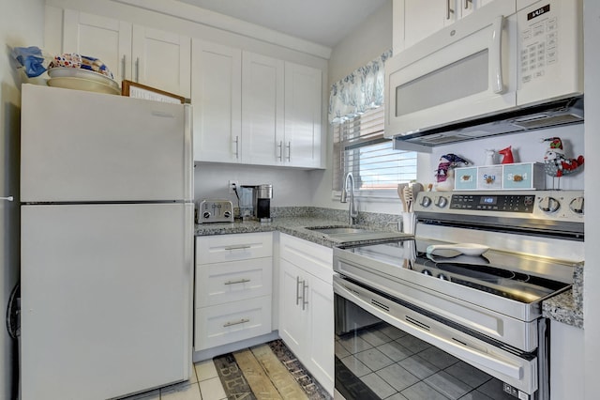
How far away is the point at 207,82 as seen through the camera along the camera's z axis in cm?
212

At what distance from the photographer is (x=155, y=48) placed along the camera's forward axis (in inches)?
77.4

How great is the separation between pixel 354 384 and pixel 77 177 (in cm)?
160

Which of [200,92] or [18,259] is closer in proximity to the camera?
[18,259]

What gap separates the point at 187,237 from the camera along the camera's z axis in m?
1.57

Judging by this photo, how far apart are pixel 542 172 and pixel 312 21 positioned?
191 centimetres

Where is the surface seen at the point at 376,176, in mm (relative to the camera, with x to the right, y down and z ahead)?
(589, -177, 2141)

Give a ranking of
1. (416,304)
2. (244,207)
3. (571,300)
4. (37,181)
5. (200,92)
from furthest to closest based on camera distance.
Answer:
(244,207)
(200,92)
(37,181)
(416,304)
(571,300)

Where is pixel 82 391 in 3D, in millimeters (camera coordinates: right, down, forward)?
(-1078, 948, 1380)

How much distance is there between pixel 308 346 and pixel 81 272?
126 cm

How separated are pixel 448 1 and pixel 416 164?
0.85m

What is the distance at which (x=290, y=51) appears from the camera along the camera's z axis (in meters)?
2.47

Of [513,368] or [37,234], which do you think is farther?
[37,234]

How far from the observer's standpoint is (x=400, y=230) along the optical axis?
5.69 ft

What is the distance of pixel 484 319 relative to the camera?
728 mm

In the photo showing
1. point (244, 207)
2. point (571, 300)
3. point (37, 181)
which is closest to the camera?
point (571, 300)

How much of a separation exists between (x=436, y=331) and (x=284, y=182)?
2068 mm

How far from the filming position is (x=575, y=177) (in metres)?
1.05

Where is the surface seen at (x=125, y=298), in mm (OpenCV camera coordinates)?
(-905, 507, 1438)

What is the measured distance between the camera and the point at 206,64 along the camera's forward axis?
2.12 m

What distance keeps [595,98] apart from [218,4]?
7.41 feet

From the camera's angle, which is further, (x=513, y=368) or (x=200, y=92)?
(x=200, y=92)

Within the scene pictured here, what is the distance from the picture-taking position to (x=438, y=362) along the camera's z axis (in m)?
0.86
